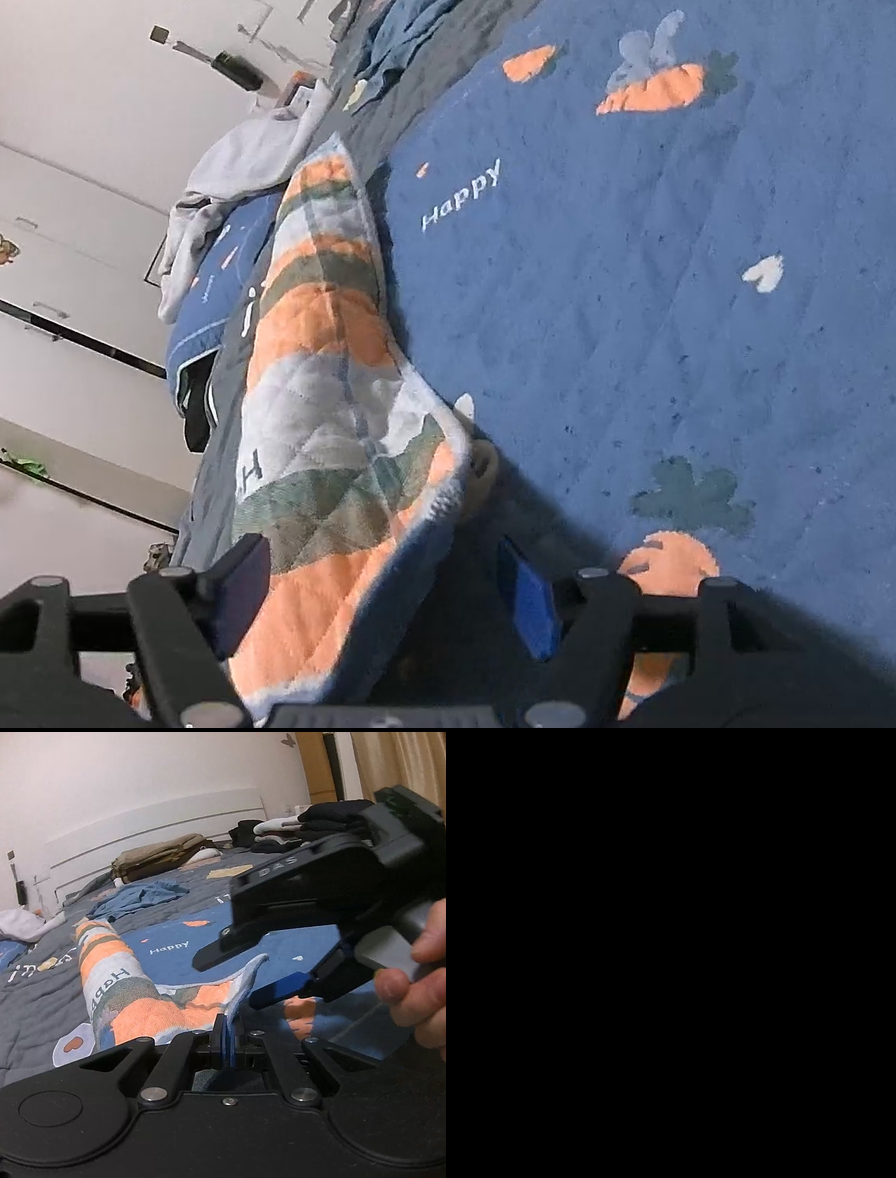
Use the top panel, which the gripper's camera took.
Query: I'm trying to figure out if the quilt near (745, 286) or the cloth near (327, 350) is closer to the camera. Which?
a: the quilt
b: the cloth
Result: a
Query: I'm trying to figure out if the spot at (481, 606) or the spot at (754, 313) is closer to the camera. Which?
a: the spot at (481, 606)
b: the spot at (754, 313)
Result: b
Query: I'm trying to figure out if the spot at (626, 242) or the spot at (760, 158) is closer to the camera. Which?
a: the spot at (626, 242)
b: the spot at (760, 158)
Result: b
